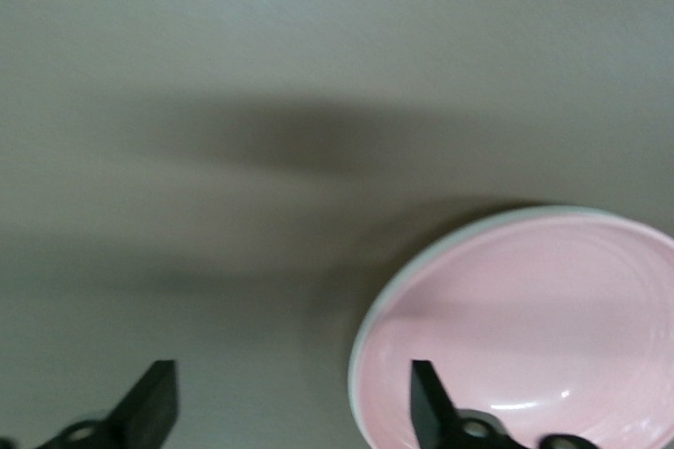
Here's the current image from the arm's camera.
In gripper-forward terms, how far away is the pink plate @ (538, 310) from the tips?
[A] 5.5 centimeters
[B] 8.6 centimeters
B
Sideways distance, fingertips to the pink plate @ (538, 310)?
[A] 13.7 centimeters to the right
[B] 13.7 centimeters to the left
A
